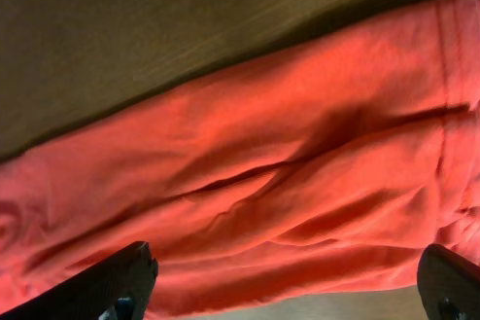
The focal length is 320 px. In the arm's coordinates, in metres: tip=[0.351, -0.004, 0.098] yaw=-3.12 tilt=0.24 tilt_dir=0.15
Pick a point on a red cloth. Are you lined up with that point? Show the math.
Red cloth: at (350, 151)
Where the gripper would land: (326, 134)
Error right in the image ≈ 0.015 m
Error up in the image ≈ 0.001 m
Image right, in the arm's axes = (cos(yaw), sin(yaw)) = (cos(-3.12), sin(-3.12)) = (-1.000, -0.022)
Image up, in the arm's axes = (-sin(yaw), cos(yaw)) = (0.022, -1.000)
Move = error right × image right + error up × image up = 0.015 × (-1.000, -0.022) + 0.001 × (0.022, -1.000) = (-0.015, -0.001) m
Target = tip + move = (0.351, -0.004) + (-0.015, -0.001) = (0.336, -0.005) m
Distance to move = √((-0.015)² + (-0.001)²) = 0.015 m
Lined up (within 0.02 m)? 0.015 < 0.02, so yes
